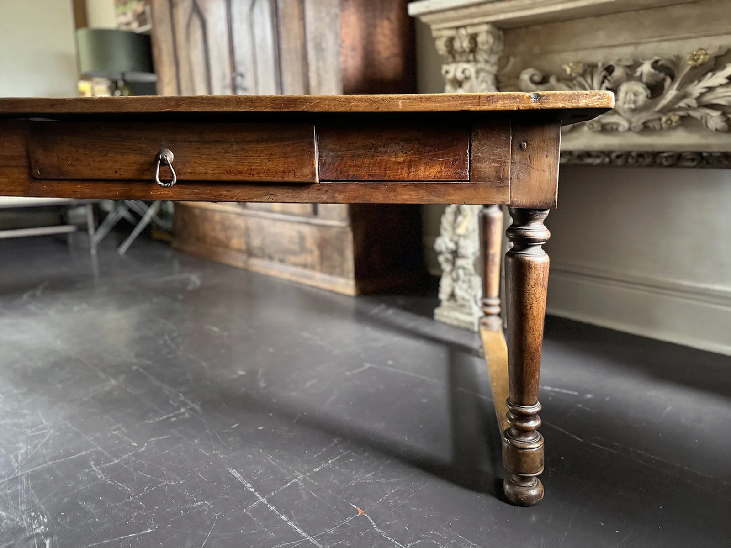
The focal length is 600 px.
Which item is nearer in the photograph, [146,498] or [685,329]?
[146,498]

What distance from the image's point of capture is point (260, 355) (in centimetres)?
207

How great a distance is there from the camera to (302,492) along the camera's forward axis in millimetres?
1237

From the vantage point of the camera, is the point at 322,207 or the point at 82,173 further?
the point at 322,207

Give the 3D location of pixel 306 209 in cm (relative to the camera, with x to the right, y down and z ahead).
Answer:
(-30, -33, 304)

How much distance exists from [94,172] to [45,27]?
3.10ft

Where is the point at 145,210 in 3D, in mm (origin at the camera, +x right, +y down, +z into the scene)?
(-1788, -513, 4832)

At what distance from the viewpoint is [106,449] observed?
1442 millimetres

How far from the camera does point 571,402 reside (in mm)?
1638

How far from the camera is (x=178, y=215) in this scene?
4.07m

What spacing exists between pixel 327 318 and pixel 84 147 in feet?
4.96

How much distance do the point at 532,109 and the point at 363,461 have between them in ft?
2.80

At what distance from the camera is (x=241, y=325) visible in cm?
240

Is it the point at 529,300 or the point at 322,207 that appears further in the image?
the point at 322,207

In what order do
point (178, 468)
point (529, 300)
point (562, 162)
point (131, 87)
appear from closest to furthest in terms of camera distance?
point (529, 300), point (178, 468), point (562, 162), point (131, 87)

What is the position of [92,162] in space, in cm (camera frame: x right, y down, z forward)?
(-49, -20, 106)

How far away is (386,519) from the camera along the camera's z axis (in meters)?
1.14

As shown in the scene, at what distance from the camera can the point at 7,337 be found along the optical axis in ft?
7.66

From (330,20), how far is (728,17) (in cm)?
160

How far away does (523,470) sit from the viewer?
116 centimetres

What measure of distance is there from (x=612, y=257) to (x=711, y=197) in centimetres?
40

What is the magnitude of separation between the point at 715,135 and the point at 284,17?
1.99m

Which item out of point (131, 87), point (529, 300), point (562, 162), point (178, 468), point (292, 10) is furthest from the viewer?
point (131, 87)
